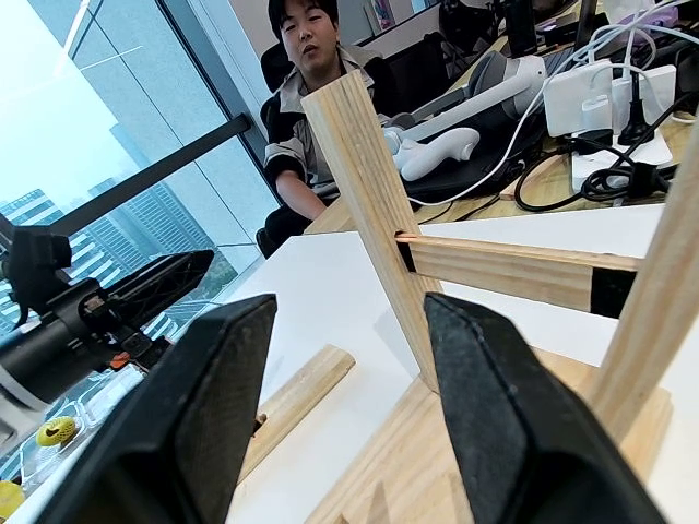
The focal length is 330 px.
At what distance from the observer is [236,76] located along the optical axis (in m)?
1.513

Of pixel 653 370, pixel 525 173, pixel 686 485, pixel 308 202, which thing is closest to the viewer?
pixel 653 370

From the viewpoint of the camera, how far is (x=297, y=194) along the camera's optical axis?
98.7 cm

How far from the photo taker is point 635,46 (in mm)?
415

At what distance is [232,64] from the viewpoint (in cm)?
147.5

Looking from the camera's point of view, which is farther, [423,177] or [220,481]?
[423,177]

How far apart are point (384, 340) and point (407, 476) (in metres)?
0.148

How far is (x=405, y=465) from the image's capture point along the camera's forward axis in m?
0.212

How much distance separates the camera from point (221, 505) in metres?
0.069

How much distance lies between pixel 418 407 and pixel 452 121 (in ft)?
1.617

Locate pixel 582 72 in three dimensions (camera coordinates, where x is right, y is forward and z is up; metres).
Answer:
(0.294, 0.417, 0.264)

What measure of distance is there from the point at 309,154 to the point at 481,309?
111.5 centimetres

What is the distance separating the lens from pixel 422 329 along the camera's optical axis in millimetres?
224

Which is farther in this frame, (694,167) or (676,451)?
(676,451)

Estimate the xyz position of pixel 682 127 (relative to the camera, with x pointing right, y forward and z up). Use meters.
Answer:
(0.417, 0.408, 0.194)

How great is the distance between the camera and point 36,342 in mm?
212

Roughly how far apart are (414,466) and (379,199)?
16.8 cm

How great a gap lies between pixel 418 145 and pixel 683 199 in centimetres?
54.4

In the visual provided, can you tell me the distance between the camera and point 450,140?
532mm

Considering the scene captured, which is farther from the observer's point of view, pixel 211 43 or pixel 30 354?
pixel 211 43

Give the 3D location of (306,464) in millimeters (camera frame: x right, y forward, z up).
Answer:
(-35, 271, -149)

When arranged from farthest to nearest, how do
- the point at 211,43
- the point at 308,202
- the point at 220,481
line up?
the point at 211,43, the point at 308,202, the point at 220,481

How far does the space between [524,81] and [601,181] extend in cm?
25.8
